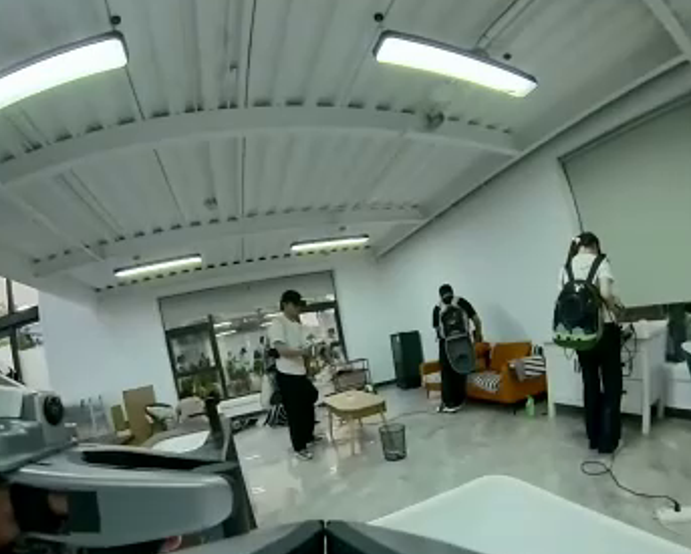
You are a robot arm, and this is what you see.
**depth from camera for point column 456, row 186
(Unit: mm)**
3929 millimeters.

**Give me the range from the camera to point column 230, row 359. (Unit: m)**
4.424 meters.

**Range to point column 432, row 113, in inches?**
84.5 inches.

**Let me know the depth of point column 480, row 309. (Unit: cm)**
394.9 centimeters.

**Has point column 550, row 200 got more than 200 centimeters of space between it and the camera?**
Yep.

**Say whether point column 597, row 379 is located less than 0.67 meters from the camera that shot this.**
Nope.

